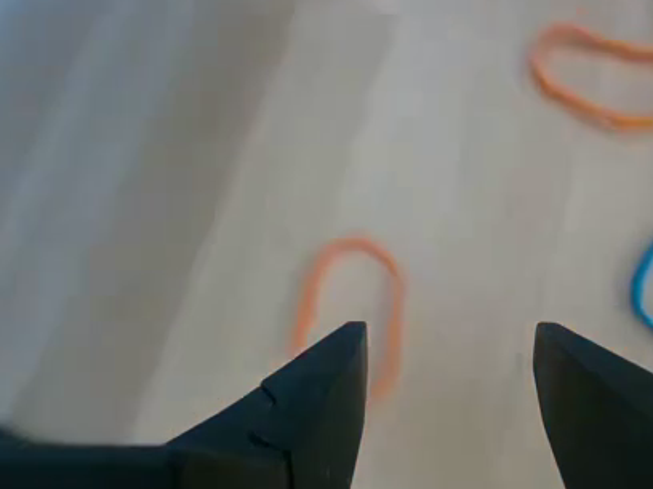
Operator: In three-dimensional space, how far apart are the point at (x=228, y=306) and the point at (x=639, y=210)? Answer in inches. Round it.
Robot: It's about 7 in.
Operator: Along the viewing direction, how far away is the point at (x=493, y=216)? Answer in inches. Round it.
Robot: Estimated at 8 in.
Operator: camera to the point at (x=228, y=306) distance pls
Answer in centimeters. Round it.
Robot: The camera is 22 cm from the point at (x=228, y=306).
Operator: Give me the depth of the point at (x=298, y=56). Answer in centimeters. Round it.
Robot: That's 24 cm.
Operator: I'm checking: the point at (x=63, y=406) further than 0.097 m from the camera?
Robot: Yes.
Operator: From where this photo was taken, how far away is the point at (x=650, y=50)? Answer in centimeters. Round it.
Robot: The depth is 21 cm.
